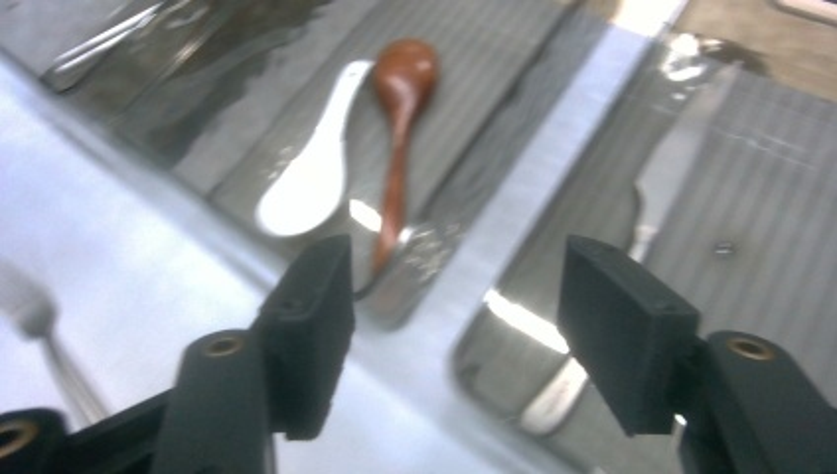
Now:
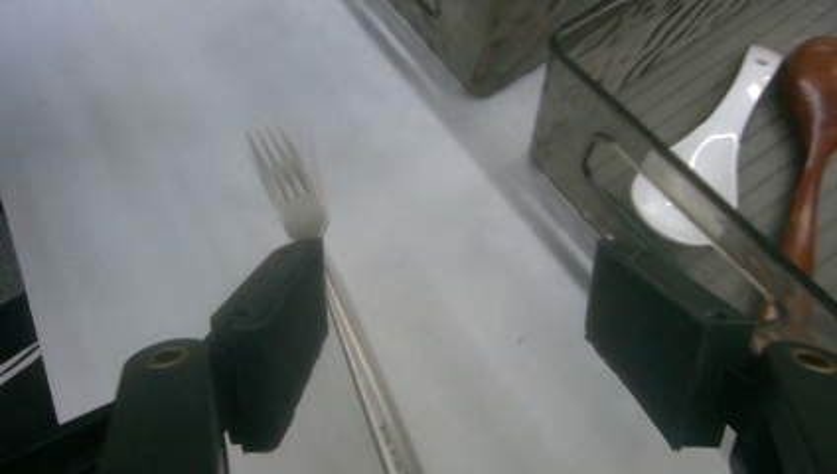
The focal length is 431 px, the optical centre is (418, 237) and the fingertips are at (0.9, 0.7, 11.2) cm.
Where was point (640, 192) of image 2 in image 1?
[266, 208]
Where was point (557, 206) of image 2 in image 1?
[235, 234]
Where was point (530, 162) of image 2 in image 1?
[208, 208]
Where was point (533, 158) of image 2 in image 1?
[211, 203]
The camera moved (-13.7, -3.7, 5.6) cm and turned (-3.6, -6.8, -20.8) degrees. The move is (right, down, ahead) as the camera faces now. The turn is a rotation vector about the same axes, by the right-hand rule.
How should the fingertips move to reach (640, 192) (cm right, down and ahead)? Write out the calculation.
Match in image 1: (266, 208)
Lens distortion: small
Corrected for the turn = (266, 208) rotated by (3.6, 6.8, 20.8) degrees = (344, 140)
Shift in x = 344 - 640 = -296 px
Pixels from centre = 344 - 418 = -74 px
Depth = (focal length * move right - pixels from centre * move ahead) / shift = (431 * (-13.7) - (-74) * 5.6) / (-296) = (-5904.7 - (-414.4)) / (-296) = -5490.3 / (-296) = 18.5 cm
Right of the camera = (x - centre x) * depth / focal length = (640 - 418) * 18.5 / 431 = 9.5 cm
Down from the camera = (y - centre y) * depth / focal length = (192 - 237) * 18.5 / 431 = -1.9 cm
From the fingertips = (right, down, depth) - fingertips = (9.5, -1.9, 18.5) - (0.9, 0.7, 11.2) = (8.6, -2.6, 7.3) cm
Would closing now pinch that exact spot? no
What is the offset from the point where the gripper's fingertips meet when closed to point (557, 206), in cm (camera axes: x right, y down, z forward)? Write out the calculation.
Match in image 1: (235, 234)
Lens distortion: small
Corrected for the turn = (235, 234) rotated by (3.6, 6.8, 20.8) degrees = (308, 154)
Shift in x = 308 - 557 = -249 px
Pixels from centre = 308 - 418 = -110 px
Depth = (focal length * move right - pixels from centre * move ahead) / shift = (431 * (-13.7) - (-110) * 5.6) / (-249) = (-5904.7 - (-616)) / (-249) = -5288.7 / (-249) = 21.2 cm
Right of the camera = (x - centre x) * depth / focal length = (557 - 418) * 21.2 / 431 = 6.8 cm
Down from the camera = (y - centre y) * depth / focal length = (206 - 237) * 21.2 / 431 = -1.5 cm
From the fingertips = (right, down, depth) - fingertips = (6.8, -1.5, 21.2) - (0.9, 0.7, 11.2) = (5.9, -2.2, 10.0) cm
Would closing now pinch that exact spot? no
